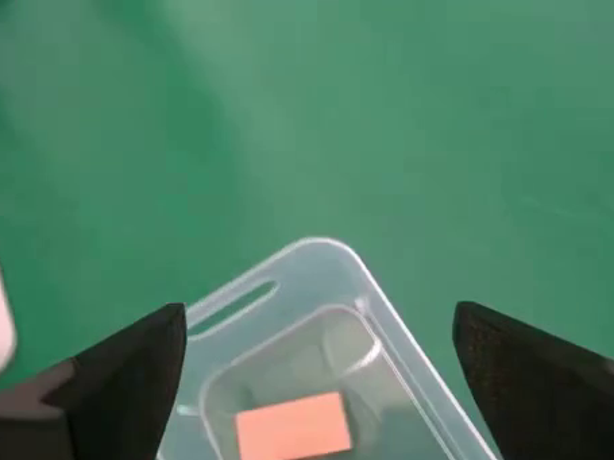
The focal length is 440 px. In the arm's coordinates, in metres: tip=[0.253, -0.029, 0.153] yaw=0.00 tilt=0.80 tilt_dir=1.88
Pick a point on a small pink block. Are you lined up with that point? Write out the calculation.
Small pink block: pixel (293, 430)
Where the gripper would land if lowered vertically: (375, 379)
Gap right in the picture ≈ -0.045 m
Gap up in the picture ≈ -0.028 m
Picture right, in the arm's axes = (cos(yaw), sin(yaw)) = (cos(0.00), sin(0.00)) = (1.000, 0.000)
Picture up, in the arm's axes = (-sin(yaw), cos(yaw)) = (0.000, 1.000)
Move = gap right × picture right + gap up × picture up = -0.045 × (1.000, 0.000) + (-0.028) × (0.000, 1.000) = (-0.045, -0.028) m
Target = tip + move = (0.253, -0.029) + (-0.045, -0.028) = (0.208, -0.057) m
Distance to move = √((-0.045)² + (-0.028)²) = 0.053 m
Lined up (within 0.02 m)? 0.053 ≥ 0.02, so no
